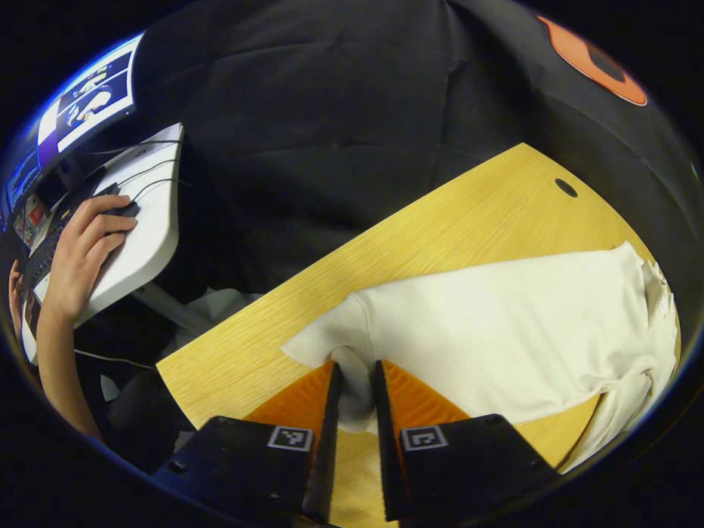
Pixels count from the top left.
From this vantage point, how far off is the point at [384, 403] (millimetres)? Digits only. 93
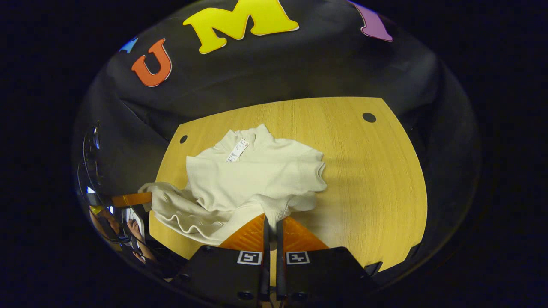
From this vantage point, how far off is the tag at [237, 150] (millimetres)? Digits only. 471
